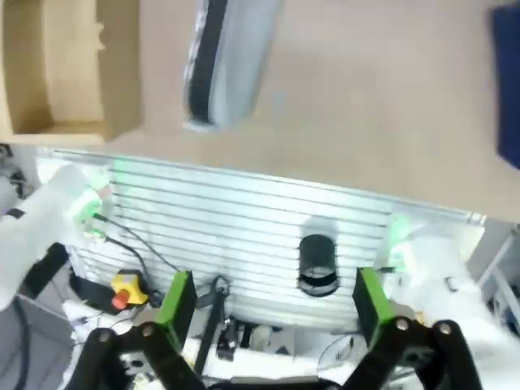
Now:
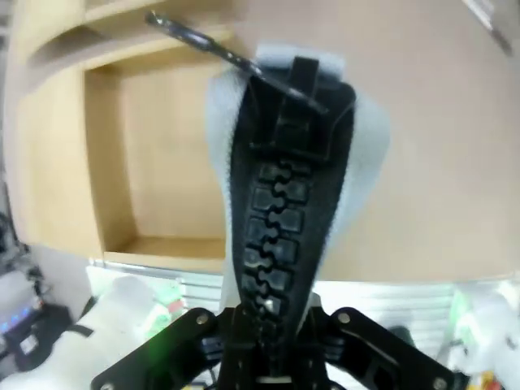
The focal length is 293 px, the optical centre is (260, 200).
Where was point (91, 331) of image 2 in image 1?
[23, 214]
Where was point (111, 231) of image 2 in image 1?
[23, 116]
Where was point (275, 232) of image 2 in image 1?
moved
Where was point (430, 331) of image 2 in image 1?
[359, 250]
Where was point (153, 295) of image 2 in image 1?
[86, 181]
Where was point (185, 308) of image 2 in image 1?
[114, 194]
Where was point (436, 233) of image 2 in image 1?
[339, 128]
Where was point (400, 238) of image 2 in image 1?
[292, 127]
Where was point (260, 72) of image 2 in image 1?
moved
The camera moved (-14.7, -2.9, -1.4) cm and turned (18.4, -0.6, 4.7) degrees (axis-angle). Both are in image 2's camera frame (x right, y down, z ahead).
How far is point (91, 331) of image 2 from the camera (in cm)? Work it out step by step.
Same point in image 1: (23, 214)
Lens distortion: too large to triangulate
Depth by eye: about 41.3 cm
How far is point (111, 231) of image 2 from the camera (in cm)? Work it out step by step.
Same point in image 1: (23, 116)
Lens distortion: too large to triangulate
Depth by eye: about 33.5 cm
